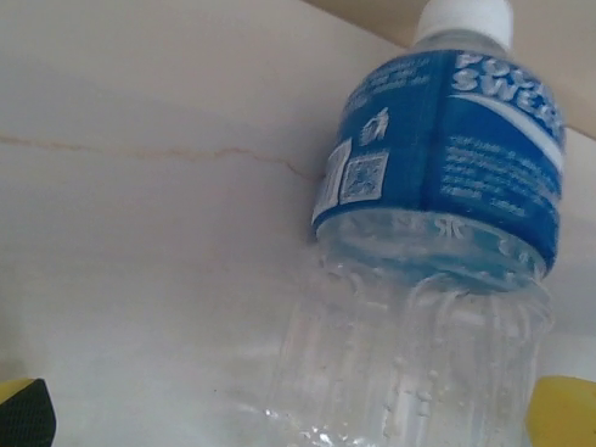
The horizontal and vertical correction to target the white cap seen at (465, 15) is 5.6 centimeters to the right and 6.6 centimeters up.
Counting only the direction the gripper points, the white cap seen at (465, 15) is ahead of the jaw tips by 9.4 centimeters.
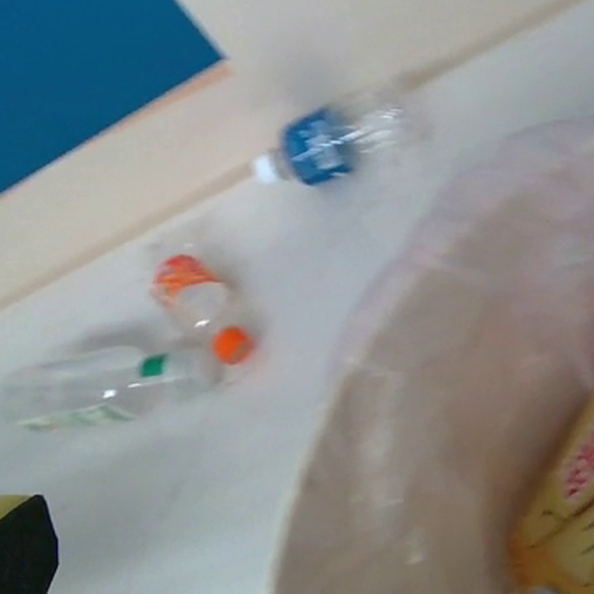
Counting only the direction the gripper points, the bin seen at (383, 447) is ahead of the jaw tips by 7.9 centimeters.
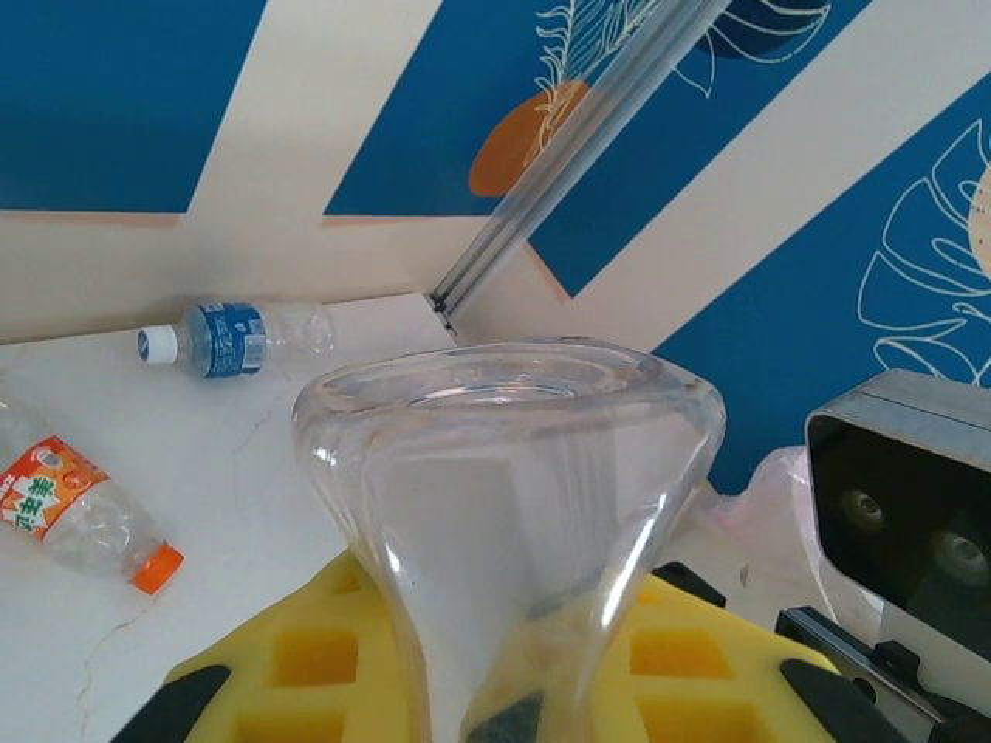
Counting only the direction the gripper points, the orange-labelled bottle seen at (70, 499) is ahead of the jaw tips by 22.0 centimeters.
